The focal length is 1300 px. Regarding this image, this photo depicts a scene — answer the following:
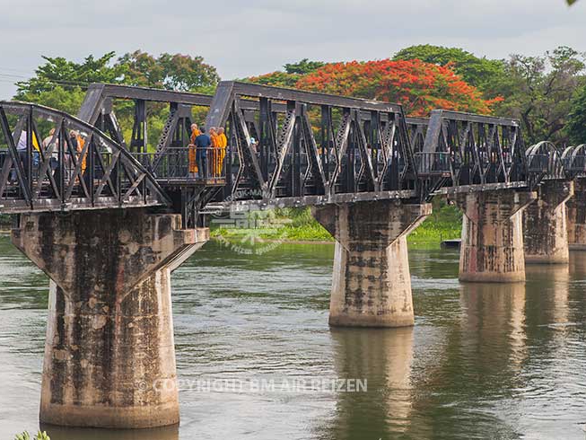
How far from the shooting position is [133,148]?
41.6 meters

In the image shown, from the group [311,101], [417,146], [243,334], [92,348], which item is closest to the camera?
[92,348]

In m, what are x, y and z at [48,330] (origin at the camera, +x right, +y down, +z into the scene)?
(-6.81, 3.09, 36.12)

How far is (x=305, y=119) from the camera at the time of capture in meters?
44.4

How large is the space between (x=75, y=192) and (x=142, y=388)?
18.6ft

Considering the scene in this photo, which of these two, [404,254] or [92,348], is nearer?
[92,348]

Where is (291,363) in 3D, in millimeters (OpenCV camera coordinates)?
(-67, 5307, 48240)

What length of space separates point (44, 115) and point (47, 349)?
856 centimetres

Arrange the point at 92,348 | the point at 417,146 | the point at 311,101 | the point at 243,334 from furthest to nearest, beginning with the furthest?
the point at 417,146 → the point at 243,334 → the point at 311,101 → the point at 92,348

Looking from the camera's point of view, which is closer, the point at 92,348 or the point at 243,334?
the point at 92,348

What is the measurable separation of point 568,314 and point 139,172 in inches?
1447

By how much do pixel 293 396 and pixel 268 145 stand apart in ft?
27.0

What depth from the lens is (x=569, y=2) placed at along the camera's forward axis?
8.42 meters

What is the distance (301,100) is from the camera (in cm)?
4381

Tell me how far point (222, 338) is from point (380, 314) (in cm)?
737

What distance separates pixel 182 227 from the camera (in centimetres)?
3589

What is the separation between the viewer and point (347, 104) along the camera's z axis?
4899cm

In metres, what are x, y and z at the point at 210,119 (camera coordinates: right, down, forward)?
(-2.40, -2.90, 37.69)

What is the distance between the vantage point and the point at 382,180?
55146 millimetres

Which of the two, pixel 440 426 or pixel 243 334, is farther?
pixel 243 334

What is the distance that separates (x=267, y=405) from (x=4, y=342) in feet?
51.8

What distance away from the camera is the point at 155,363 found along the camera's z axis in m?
35.6

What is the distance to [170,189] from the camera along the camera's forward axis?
36.0m
